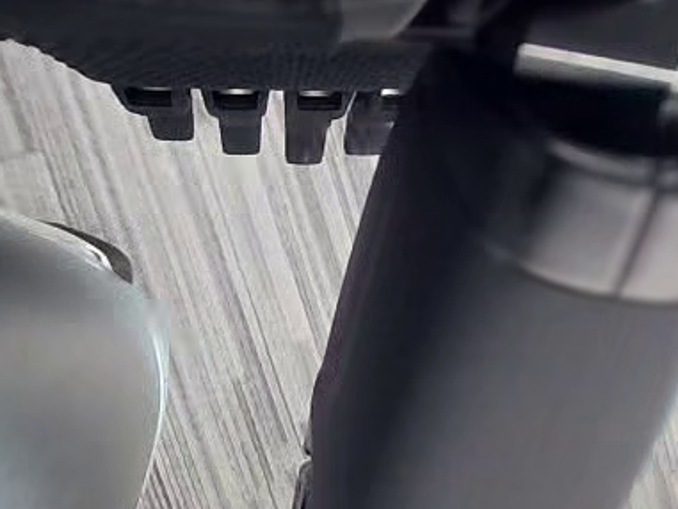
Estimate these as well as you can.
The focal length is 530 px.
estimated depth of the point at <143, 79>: 8 centimeters.
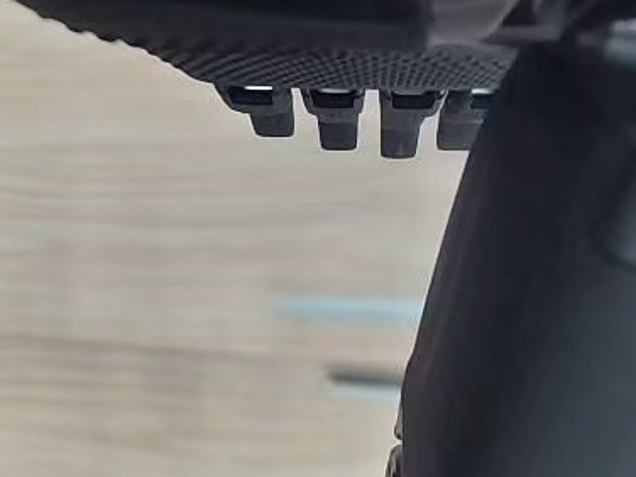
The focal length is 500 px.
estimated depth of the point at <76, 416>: 45 centimeters.
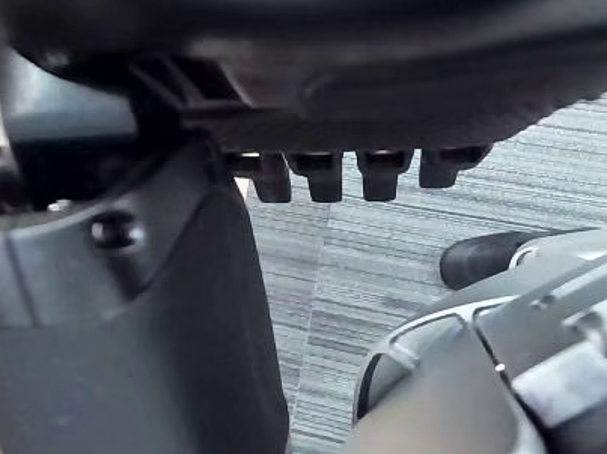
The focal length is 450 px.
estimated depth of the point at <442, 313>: 14 centimeters.
